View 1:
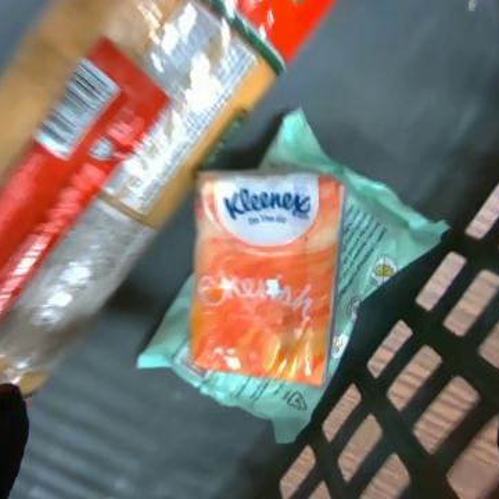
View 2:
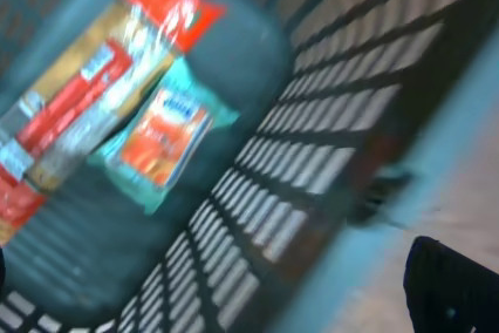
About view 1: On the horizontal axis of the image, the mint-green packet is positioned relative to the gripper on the right.
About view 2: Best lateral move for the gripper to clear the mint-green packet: right.
